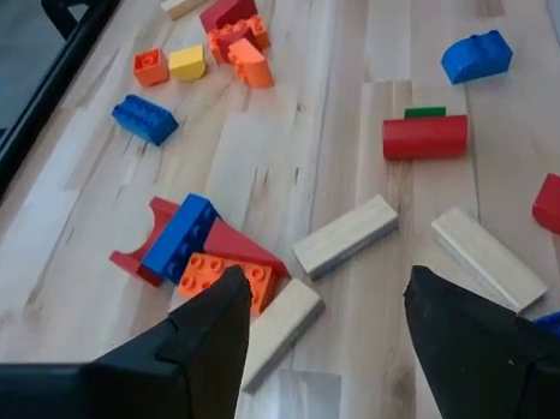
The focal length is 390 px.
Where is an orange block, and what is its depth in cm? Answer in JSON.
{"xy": [149, 67], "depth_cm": 42.1}
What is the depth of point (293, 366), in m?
0.249
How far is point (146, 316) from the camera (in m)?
0.291
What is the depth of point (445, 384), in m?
0.083
